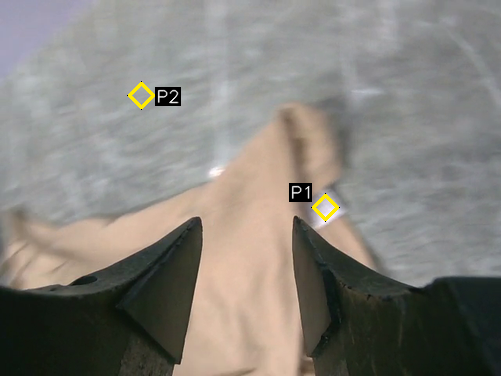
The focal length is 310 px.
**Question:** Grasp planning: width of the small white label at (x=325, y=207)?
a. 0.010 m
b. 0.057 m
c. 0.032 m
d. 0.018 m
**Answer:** c

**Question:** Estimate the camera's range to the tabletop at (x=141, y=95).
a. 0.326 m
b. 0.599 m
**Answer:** a

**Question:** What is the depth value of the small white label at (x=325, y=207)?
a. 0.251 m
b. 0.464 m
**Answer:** a

